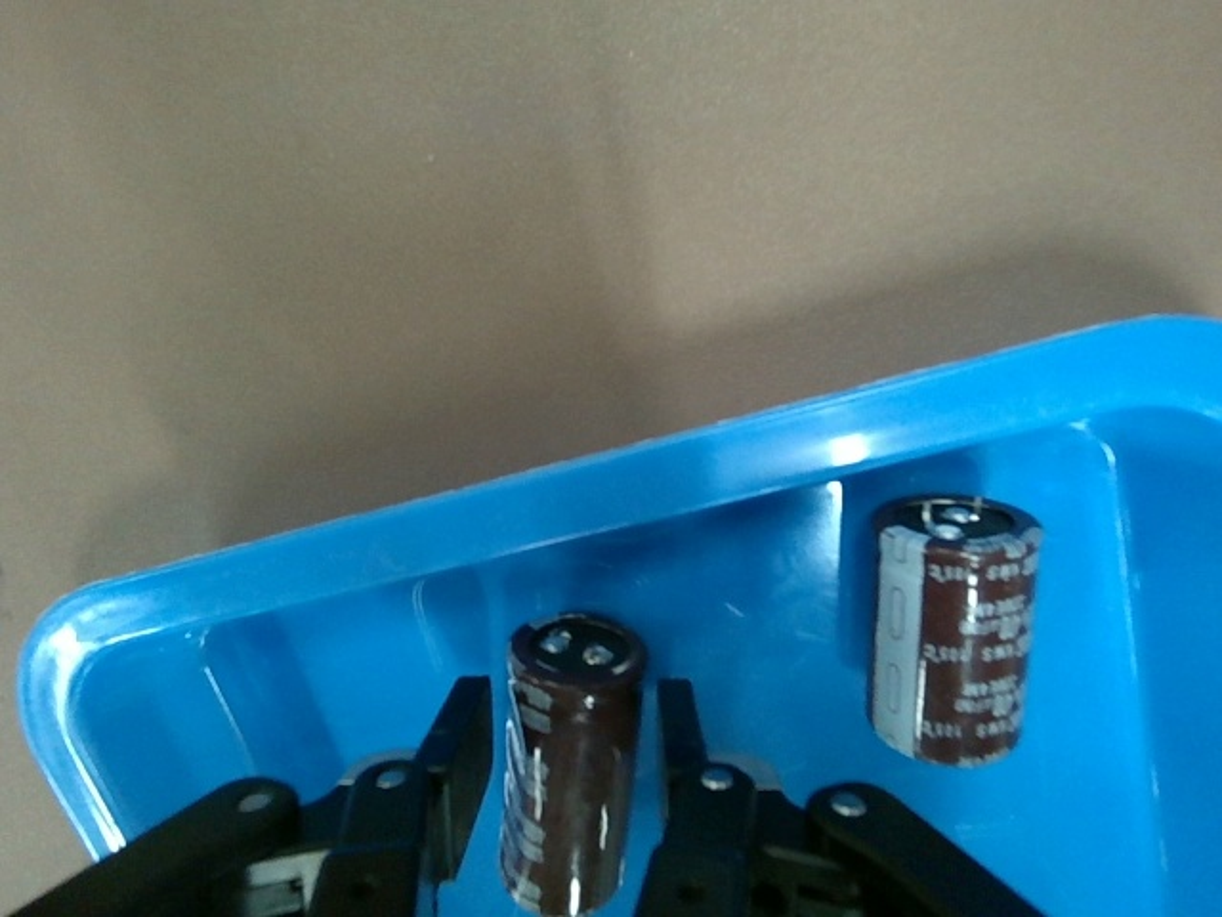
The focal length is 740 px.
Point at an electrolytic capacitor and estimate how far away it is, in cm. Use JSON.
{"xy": [575, 767], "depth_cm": 14.0}
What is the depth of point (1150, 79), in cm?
13.2
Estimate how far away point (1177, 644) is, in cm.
15.2
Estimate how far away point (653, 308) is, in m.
0.152
